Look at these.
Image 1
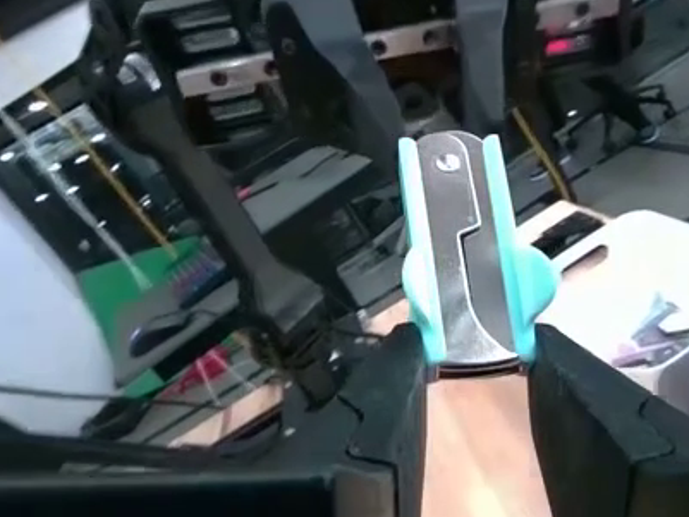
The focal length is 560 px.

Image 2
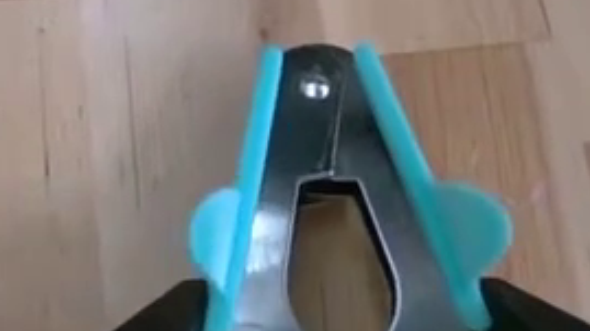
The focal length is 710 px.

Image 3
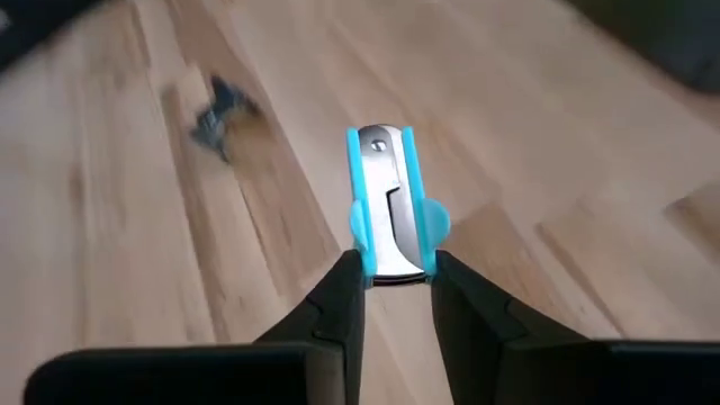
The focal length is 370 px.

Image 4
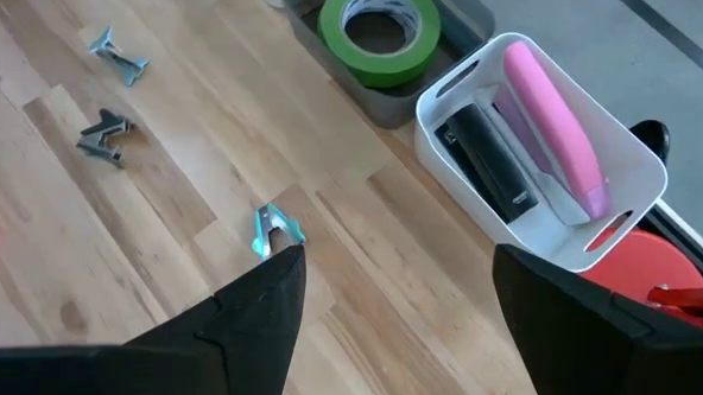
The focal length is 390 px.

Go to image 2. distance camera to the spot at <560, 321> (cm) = 8.9
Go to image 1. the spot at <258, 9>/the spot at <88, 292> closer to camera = spot at <258, 9>
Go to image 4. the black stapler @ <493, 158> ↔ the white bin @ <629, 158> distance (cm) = 11.8
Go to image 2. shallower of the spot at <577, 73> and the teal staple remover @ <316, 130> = teal staple remover @ <316, 130>
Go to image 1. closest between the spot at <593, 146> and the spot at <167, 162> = spot at <167, 162>
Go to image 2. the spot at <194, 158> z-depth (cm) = 12.5
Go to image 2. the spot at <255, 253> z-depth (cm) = 10.1
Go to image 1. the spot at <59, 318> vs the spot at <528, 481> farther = spot at <59, 318>
